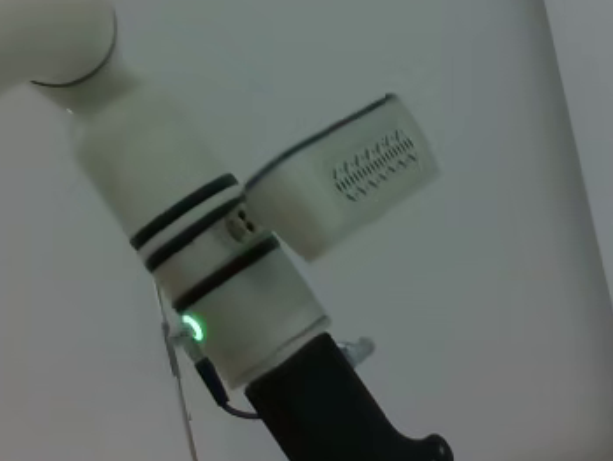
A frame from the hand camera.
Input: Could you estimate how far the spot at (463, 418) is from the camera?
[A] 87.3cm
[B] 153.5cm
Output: A
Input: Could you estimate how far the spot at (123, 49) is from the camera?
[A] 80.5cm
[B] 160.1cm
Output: A
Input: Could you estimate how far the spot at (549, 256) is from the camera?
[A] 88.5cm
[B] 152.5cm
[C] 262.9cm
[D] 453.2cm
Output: A
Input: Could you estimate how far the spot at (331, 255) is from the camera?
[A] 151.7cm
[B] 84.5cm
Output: B
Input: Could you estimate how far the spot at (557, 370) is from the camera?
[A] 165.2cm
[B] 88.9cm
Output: B
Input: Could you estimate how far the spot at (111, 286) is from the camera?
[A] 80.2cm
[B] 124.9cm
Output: A
